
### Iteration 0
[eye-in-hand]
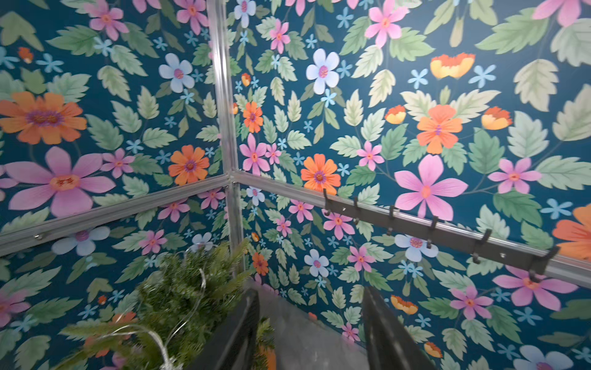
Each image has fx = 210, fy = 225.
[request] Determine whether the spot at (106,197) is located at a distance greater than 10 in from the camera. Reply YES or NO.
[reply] YES.
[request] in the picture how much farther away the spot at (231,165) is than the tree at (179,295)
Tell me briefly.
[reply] About 16.6 in.
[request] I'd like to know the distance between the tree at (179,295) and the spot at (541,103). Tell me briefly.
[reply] Best guess: 23.6 in.

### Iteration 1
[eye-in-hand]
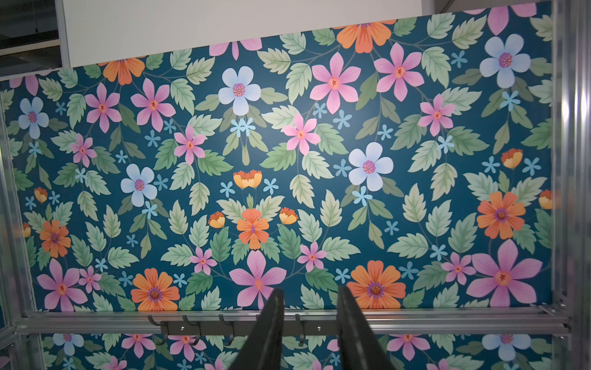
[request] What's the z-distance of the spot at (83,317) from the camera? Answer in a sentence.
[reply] That's 19.2 in.

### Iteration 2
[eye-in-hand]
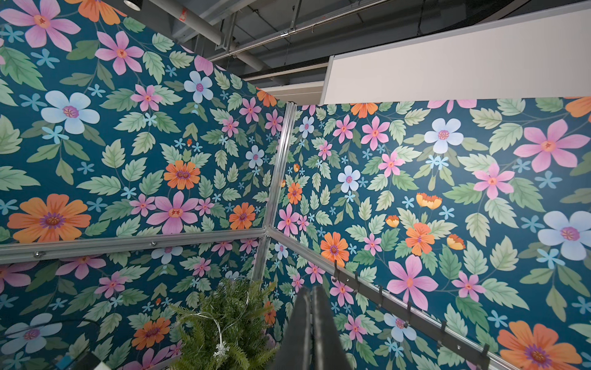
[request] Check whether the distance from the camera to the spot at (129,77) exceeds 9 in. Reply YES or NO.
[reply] YES.
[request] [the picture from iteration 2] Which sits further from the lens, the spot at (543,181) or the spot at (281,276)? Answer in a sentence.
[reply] The spot at (281,276) is deeper.
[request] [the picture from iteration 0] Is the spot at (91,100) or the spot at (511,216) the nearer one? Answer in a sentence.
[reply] That would be the spot at (511,216).
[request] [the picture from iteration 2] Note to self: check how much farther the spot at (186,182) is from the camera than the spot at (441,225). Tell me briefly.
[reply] By about 5.4 in.
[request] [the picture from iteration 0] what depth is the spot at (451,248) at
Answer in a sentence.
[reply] It's about 17.0 in away.
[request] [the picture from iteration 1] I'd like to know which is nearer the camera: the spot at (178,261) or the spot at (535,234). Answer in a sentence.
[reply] The spot at (535,234) is nearer the lens.
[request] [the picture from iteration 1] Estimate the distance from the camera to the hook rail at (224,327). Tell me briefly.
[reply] Depth: 17.3 in.
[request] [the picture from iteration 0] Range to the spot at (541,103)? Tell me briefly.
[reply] 12.2 in, roughly.
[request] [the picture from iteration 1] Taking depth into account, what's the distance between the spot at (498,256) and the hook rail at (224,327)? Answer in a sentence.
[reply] I'd say 22.1 in.
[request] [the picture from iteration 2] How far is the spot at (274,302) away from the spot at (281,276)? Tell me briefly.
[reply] About 4.5 in.
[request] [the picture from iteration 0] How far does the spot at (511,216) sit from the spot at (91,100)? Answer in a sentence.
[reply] I get 32.8 in.
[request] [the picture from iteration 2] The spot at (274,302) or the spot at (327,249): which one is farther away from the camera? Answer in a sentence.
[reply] It would be the spot at (274,302).
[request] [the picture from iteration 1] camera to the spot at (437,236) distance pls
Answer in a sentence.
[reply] It's roughly 15.8 in from the lens.
